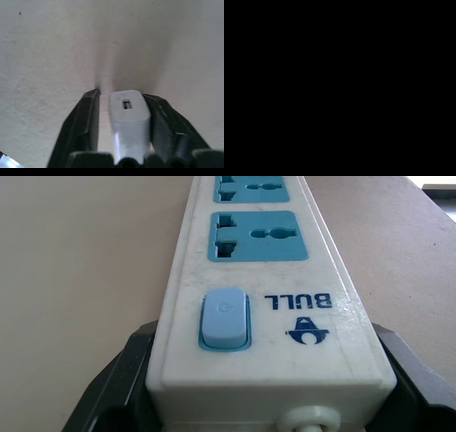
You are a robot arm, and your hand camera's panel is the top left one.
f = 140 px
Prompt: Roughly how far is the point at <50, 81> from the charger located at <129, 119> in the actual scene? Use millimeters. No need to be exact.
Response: Roughly 64 mm.

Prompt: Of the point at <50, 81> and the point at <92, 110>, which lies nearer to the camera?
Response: The point at <92, 110>.

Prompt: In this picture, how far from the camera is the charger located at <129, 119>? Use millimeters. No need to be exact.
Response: Roughly 75 mm.

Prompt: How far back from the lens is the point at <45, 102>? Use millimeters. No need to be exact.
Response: Roughly 111 mm.

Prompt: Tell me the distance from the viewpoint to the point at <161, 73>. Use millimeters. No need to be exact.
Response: Roughly 94 mm.

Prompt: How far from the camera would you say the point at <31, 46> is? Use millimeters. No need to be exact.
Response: Roughly 91 mm.

